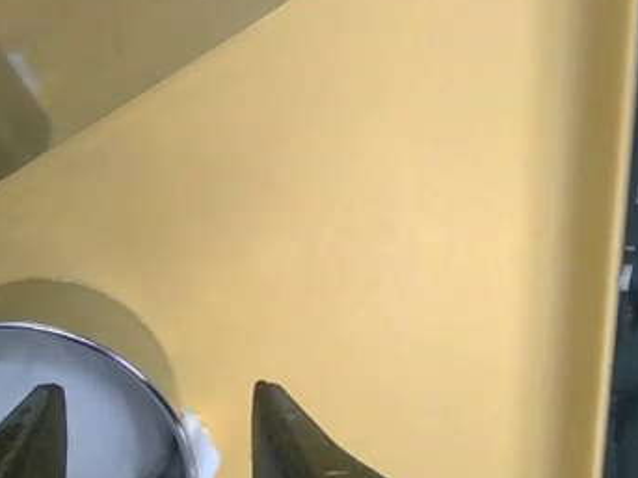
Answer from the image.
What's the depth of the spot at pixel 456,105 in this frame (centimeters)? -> 19 cm
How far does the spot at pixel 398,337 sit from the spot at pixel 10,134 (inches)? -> 4 in
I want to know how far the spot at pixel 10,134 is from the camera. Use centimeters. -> 17 cm
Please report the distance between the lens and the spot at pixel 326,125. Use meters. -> 0.18 m
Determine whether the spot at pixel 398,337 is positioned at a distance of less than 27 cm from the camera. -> Yes
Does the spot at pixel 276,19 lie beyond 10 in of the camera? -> No
